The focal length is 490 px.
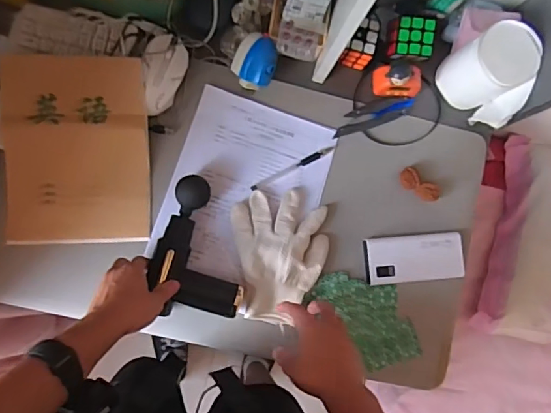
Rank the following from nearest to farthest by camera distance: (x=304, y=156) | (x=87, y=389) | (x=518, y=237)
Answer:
(x=87, y=389) → (x=304, y=156) → (x=518, y=237)

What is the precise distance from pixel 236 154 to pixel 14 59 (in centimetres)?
31.4

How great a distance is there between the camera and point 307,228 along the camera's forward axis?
0.69 metres

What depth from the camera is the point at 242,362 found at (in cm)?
122.1

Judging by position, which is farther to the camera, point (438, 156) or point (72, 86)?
point (438, 156)

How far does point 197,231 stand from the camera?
2.242ft

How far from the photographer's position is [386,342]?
27.37 inches

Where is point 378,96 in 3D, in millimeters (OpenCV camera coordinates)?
(151, -162, 715)

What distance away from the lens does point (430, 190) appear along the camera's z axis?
0.70 m

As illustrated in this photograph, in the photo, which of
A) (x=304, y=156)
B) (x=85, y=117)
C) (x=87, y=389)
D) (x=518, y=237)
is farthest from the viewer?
(x=518, y=237)

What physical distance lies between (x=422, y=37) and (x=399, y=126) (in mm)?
127

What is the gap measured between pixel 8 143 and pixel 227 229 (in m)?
0.30

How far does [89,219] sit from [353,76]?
42.9 cm

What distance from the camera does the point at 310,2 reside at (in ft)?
2.12

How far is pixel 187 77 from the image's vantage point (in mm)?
691

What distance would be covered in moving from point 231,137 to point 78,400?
38.1 centimetres

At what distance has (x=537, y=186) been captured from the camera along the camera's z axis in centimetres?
86.5

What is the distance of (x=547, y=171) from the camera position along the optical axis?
2.812ft

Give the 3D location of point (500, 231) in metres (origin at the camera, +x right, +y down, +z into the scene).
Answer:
(0.408, 0.044, 0.891)

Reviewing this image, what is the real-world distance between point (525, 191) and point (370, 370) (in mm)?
442

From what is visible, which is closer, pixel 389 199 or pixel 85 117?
pixel 85 117

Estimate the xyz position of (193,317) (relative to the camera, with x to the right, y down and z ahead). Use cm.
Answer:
(-11.1, 15.1, 67.7)
